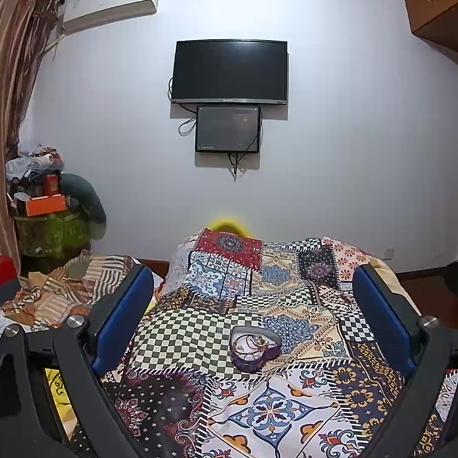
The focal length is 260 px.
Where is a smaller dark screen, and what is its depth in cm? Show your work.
Pixel: (228, 129)
Endpoints: (195, 128), (258, 129)
Size in pixels = √((258 − 195)² + (129 − 128)²) = 63 px
Real size ≈ 38.6 cm
Depth = focal length × real size / size in pixels = 260 × 38.6 / 63 = 159.3 cm
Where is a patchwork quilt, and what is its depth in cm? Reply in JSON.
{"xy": [265, 409], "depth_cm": 26.3}
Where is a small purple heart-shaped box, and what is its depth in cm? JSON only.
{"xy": [255, 347], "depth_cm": 42.8}
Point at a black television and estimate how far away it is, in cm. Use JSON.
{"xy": [230, 70], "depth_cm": 148.6}
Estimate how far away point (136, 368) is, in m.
0.363
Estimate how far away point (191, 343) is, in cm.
43.4
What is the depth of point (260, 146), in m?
1.635
